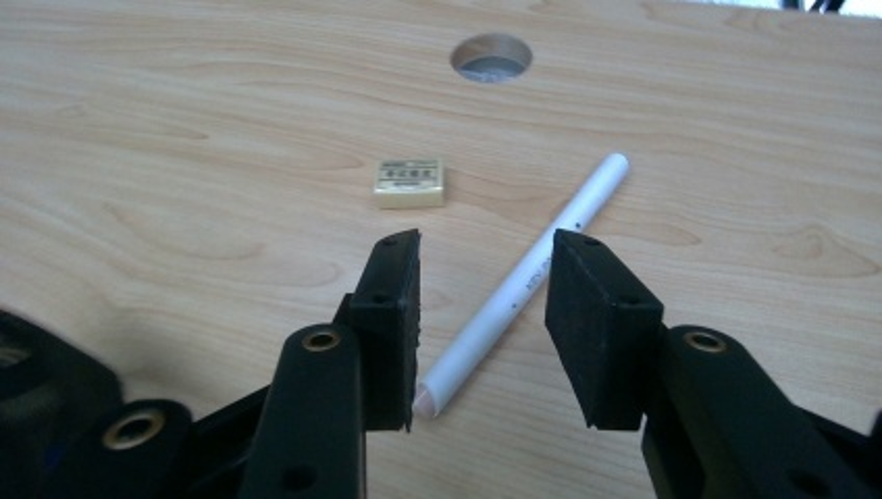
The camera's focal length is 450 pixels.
1. Is the width of the small eraser smaller than 0.7 inches? Yes or no?
no
2. Given the location of the small eraser at pixel (408, 186), what camera-frame translation (left/right, up/down, forward/back) would bring the white pen at pixel (485, 327) to it?
left: 1.2 inches; up: 2.3 inches; forward: 1.5 inches
